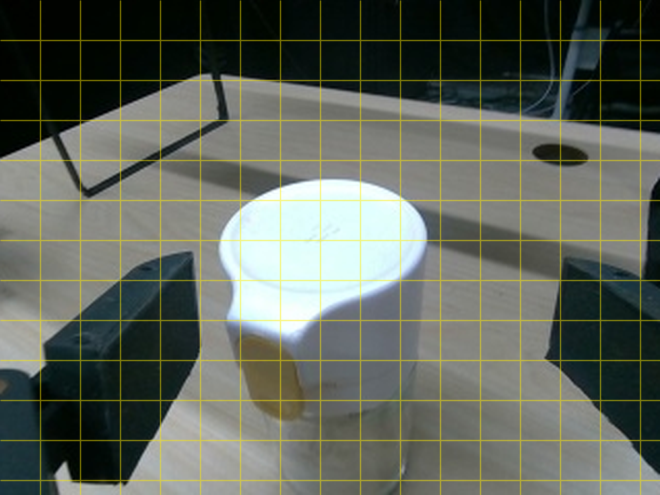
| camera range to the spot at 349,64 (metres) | 1.76 |
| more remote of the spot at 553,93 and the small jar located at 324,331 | spot at 553,93 |
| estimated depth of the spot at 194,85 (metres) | 0.63 |
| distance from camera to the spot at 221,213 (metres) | 0.36 |
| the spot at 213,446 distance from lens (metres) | 0.20 |
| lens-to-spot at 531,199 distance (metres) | 0.35 |
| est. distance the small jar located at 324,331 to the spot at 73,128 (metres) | 0.53 |
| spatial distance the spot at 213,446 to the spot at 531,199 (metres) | 0.28 |
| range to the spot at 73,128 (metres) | 0.52 |
